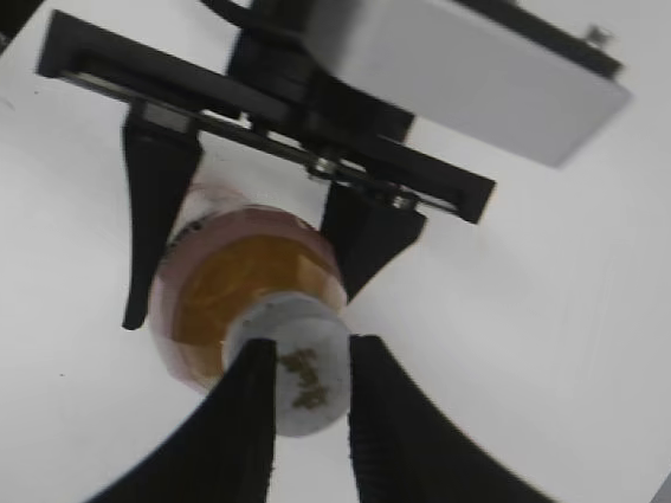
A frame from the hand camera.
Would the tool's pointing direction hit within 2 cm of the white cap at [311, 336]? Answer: yes
